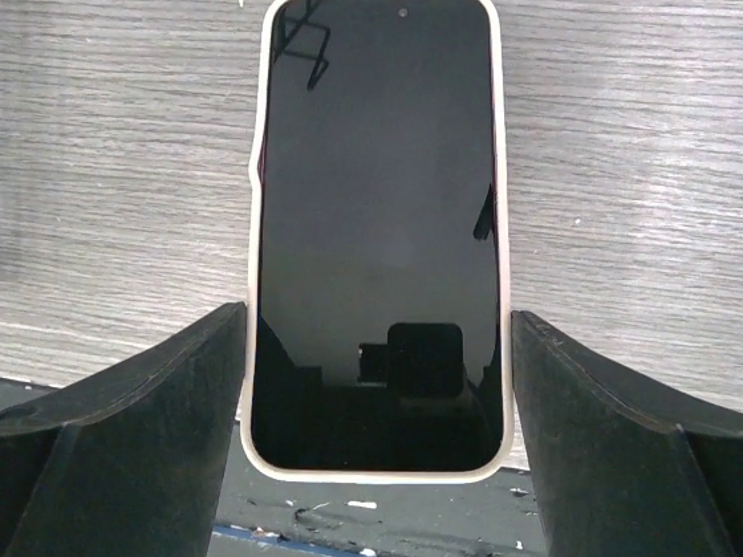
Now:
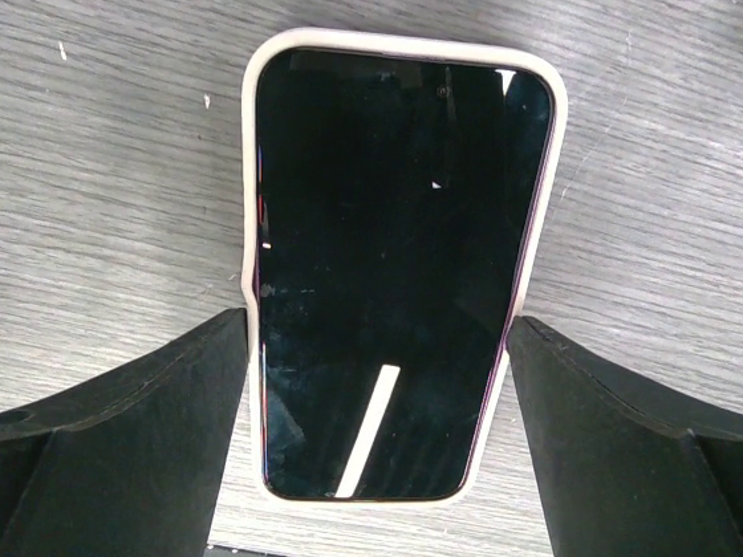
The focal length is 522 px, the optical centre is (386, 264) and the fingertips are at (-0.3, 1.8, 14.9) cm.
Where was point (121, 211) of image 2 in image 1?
[193, 100]
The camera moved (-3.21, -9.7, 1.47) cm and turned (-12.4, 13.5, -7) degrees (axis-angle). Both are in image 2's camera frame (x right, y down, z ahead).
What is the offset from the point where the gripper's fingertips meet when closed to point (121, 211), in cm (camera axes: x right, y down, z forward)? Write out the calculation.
Match in image 1: (193, 100)
Lens distortion: small
Without the rotation = (193, 100) rotated by (12.4, -13.5, 7) degrees = (39, -107)
Disparity in y = -107 − 211 = -318 px
Pixels from centre = -107 − 264 = -371 px
Depth = (focal length × move down − pixels from centre × move ahead) / disparity = (522 × (-9.7) − (-371) × 1.47) / (-318) = (-5063.4 − (-545.37)) / (-318) = -4518.03 / (-318) = 14.2 cm
Right of the camera = (x − centre x) × depth / focal length = (121 − 386) × 14.2 / 522 = -7.2 cm
Down from the camera = (y − centre y) × depth / focal length = (211 − 264) × 14.2 / 522 = -1.4 cm
From the fingertips = (right, down, depth) − fingertips = (-7.2, -1.4, 14.2) − (-0.3, 1.8, 14.9) = (-6.9, -3.2, -0.7) cm
If I closed now, would that point be between the fingertips? no
